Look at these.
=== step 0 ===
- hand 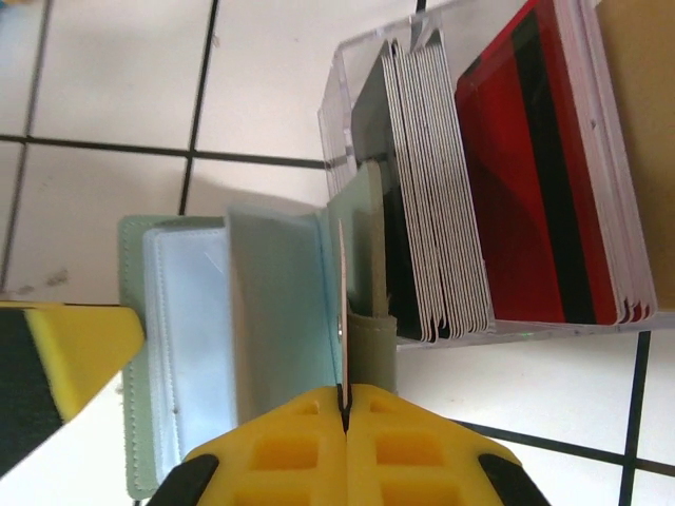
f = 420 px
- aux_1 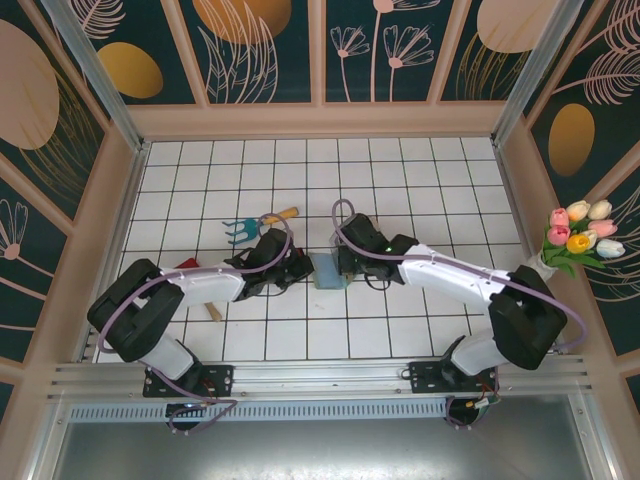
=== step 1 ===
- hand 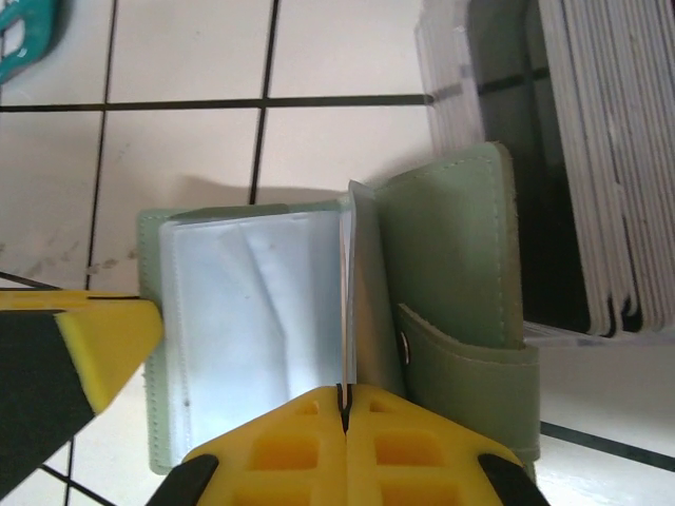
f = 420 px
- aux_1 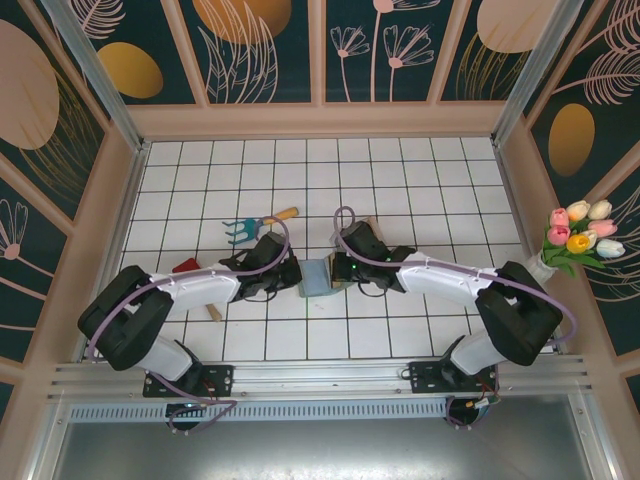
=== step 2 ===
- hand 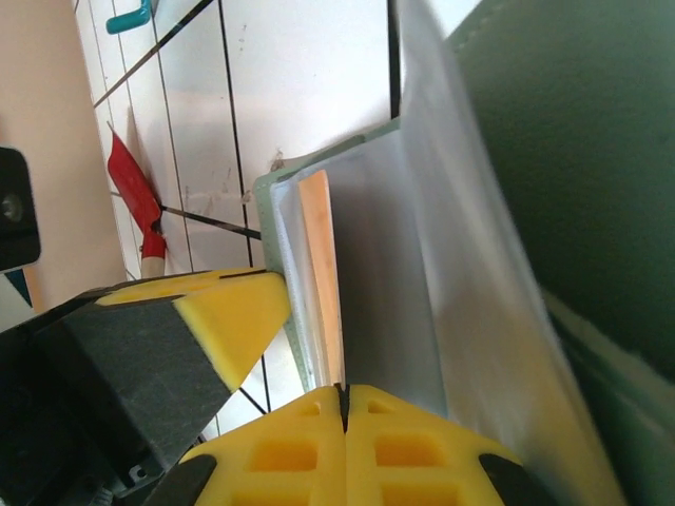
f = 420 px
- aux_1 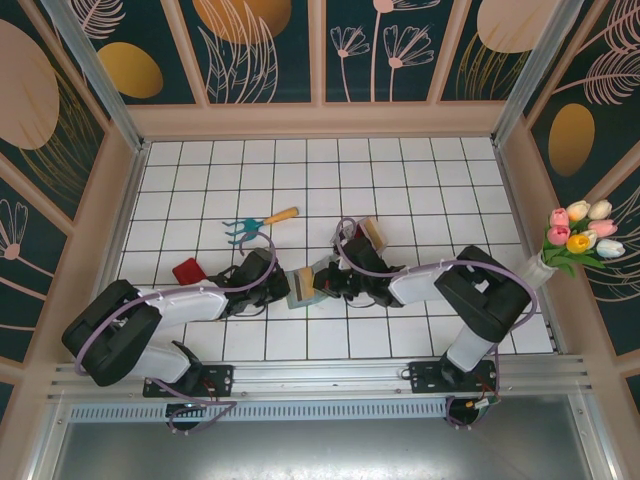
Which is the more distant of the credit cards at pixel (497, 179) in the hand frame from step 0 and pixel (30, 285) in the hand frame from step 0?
Pixel (30, 285) in the hand frame from step 0 is further.

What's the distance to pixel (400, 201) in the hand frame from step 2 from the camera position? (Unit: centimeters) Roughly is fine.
Looks like 10 cm.

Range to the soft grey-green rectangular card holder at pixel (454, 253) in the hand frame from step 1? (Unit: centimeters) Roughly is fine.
Depth: 9 cm.

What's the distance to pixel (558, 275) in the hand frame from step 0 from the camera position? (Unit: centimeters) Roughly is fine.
Roughly 11 cm from the viewpoint.

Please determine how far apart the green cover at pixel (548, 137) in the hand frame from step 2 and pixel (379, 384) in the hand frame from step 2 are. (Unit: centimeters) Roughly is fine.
Looks like 8 cm.

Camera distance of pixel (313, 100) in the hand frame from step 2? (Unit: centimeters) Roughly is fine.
It's about 13 cm away.

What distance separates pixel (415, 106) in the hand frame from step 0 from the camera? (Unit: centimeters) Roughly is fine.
Roughly 12 cm from the viewpoint.

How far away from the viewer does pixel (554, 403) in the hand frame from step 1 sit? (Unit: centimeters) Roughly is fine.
12 cm, roughly.

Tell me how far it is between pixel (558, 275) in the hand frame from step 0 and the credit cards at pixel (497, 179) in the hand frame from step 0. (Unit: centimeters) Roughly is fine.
Roughly 4 cm.

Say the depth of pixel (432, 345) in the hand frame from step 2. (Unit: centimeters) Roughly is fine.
Its depth is about 10 cm.

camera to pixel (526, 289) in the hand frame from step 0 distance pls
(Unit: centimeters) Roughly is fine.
13 cm.

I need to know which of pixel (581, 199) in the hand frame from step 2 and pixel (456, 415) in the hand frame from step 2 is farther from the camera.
Pixel (456, 415) in the hand frame from step 2 is farther.

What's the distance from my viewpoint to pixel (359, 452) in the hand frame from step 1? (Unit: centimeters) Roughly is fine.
6 cm or so.

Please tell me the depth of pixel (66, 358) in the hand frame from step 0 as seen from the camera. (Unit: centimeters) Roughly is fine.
12 cm, roughly.

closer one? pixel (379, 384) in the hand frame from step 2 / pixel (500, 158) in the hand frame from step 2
Going with pixel (500, 158) in the hand frame from step 2.

